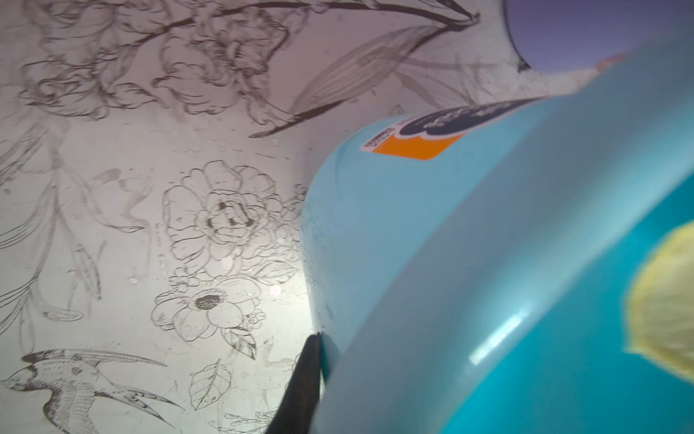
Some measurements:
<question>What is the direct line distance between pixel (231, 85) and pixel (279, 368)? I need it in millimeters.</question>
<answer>approx. 280 mm</answer>
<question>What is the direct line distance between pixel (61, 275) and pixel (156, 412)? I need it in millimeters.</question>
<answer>approx. 157 mm</answer>
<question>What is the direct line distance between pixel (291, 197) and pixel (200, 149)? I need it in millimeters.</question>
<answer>approx. 89 mm</answer>
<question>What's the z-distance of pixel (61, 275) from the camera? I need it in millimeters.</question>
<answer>approx. 204 mm</answer>
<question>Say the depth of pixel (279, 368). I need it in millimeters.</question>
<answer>approx. 278 mm</answer>
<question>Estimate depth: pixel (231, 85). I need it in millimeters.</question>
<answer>approx. 213 mm</answer>
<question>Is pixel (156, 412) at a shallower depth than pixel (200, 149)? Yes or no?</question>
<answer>no</answer>
